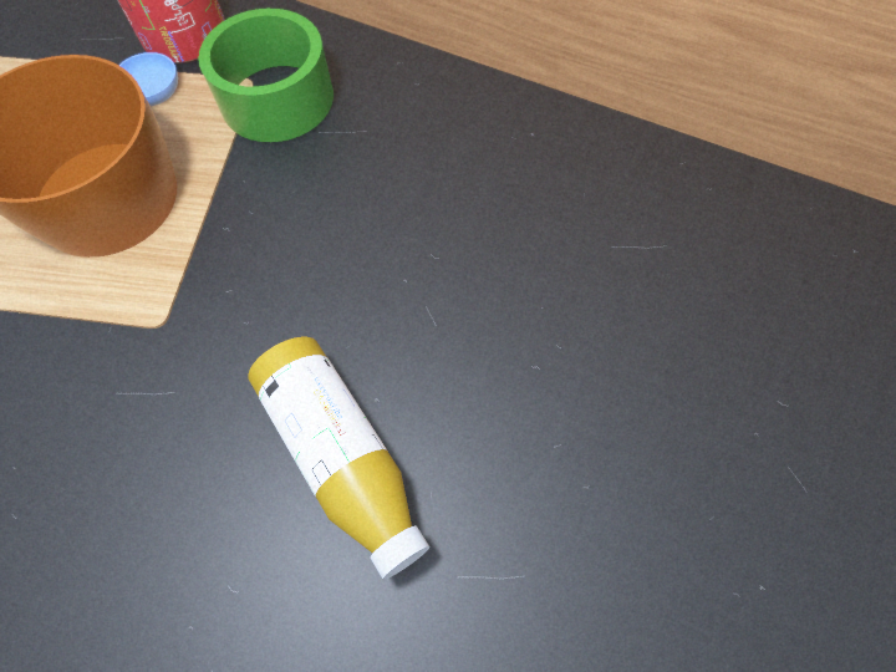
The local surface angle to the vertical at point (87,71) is 3°.
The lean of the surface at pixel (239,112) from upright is 0°.
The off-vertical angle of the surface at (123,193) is 6°.
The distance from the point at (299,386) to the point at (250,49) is 31 cm.
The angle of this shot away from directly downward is 26°.
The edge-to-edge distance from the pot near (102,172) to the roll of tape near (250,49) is 5 cm.
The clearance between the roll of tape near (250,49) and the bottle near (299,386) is 19 cm.
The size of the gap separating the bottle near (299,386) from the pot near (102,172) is 15 cm.
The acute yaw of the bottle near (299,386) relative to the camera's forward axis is 31°.
